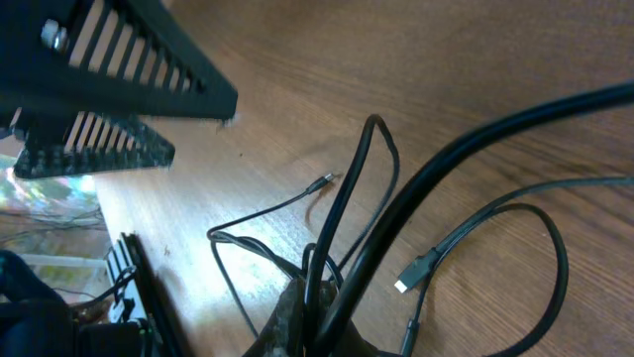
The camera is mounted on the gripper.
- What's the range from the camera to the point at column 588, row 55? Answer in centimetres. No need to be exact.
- approx. 20 centimetres
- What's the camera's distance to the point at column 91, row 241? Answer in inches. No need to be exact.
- approx. 88 inches
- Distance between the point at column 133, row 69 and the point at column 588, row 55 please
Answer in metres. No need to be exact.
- approx. 0.25 metres
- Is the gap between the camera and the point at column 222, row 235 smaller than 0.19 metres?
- nope
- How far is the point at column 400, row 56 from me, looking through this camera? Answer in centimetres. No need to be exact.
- approx. 28 centimetres
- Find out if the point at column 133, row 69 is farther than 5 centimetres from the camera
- yep
